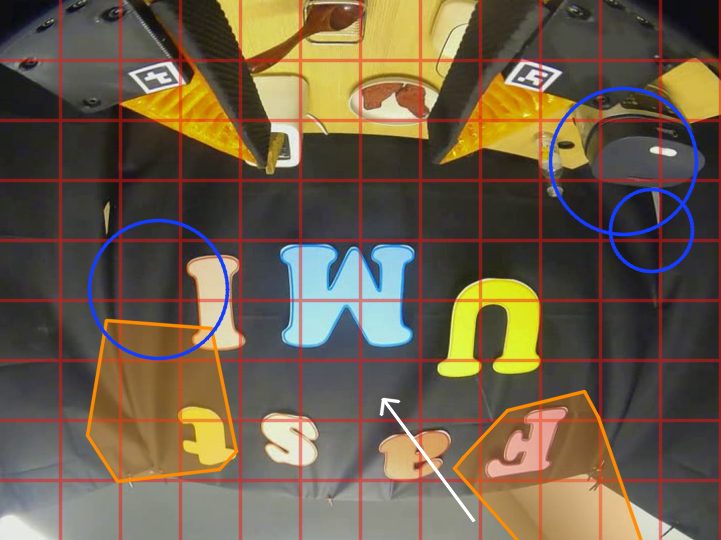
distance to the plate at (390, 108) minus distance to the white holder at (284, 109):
158 mm.
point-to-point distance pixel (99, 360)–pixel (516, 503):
3806 mm.
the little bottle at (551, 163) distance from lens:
675 mm.
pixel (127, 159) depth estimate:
735 mm.
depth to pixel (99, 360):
709 mm.
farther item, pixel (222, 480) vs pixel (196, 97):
Pixel (222, 480).
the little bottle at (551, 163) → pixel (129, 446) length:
1710 mm.
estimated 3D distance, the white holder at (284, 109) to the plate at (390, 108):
274 mm.
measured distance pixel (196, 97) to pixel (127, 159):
977 mm.
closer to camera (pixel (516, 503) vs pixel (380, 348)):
Pixel (380, 348).
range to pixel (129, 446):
788 mm.
